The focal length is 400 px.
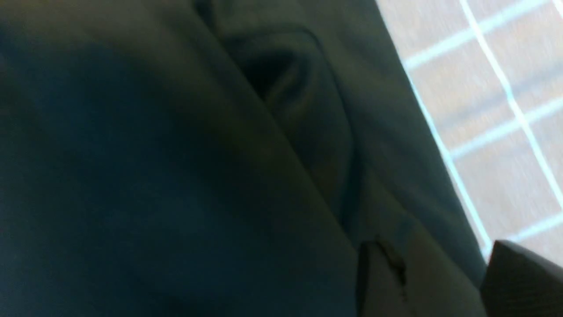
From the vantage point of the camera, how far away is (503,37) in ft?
0.639

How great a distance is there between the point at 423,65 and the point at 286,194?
96mm

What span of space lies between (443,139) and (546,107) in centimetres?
5.1

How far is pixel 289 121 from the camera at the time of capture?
0.183m

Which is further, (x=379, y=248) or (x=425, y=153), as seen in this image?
(x=425, y=153)

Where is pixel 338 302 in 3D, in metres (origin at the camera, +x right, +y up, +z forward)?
(0.020, -0.057, 0.167)

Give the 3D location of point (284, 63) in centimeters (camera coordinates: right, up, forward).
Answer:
(-0.2, 4.8, 18.5)

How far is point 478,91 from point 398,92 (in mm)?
42

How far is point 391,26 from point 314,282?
129 mm

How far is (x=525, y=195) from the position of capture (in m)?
0.194

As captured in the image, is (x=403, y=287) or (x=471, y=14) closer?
(x=403, y=287)

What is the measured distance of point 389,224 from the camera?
182 mm

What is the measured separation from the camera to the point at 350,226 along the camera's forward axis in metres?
0.182

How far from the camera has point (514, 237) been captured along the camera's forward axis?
194mm

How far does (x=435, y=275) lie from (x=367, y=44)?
0.362 feet

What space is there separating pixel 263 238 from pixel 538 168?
13.8 centimetres

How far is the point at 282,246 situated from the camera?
0.165 metres

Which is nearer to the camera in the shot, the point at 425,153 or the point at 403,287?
the point at 403,287

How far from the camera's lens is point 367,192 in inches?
7.29

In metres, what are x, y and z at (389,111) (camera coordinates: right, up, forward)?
(0.047, 0.025, 0.187)

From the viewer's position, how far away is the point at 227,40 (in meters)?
0.185
